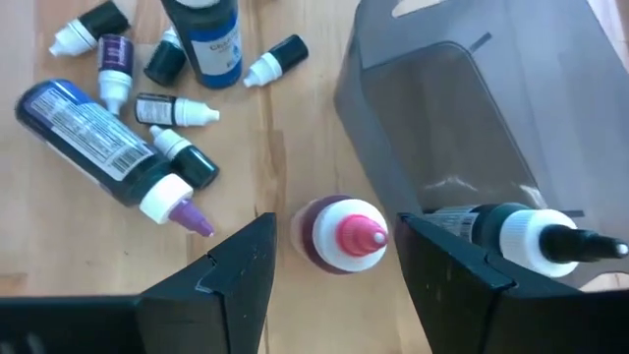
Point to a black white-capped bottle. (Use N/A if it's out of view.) (520, 236)
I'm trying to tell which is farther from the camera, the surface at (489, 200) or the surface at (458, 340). the surface at (489, 200)
